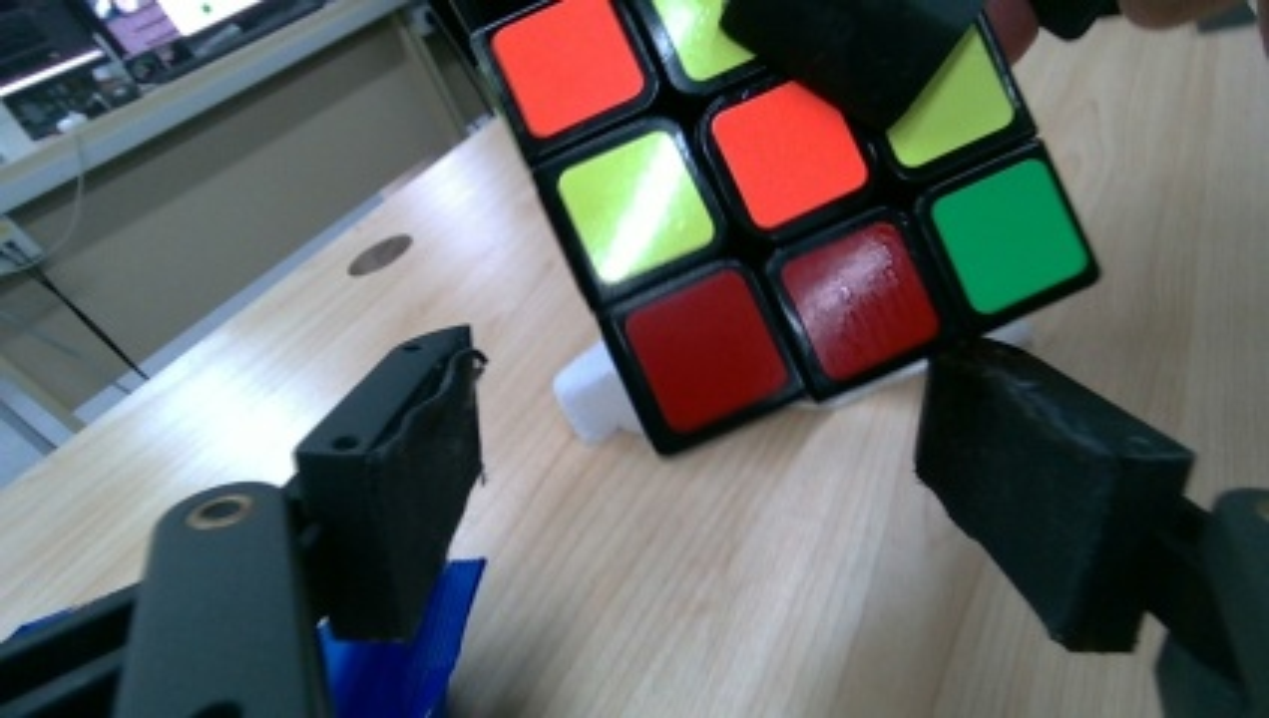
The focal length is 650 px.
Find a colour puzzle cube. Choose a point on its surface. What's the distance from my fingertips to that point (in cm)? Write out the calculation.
Where the fingertips would meet: at (691, 370), depth ≈ 11.2 cm
Colour puzzle cube: at (794, 243), depth ≈ 9.7 cm
Forward = object depth − fingertip depth = 9.7 − 11.2 = -1.5 cm
Right of the fingertips ≈ 1.4 cm
Down from the fingertips ≈ -1.9 cm
Total distance = √(forward² + right² + down²) = √((-1.5)² + 1.4² + (-1.9)²) = 2.8 cm
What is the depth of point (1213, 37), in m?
0.305
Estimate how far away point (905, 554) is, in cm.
16.7
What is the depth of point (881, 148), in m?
0.095
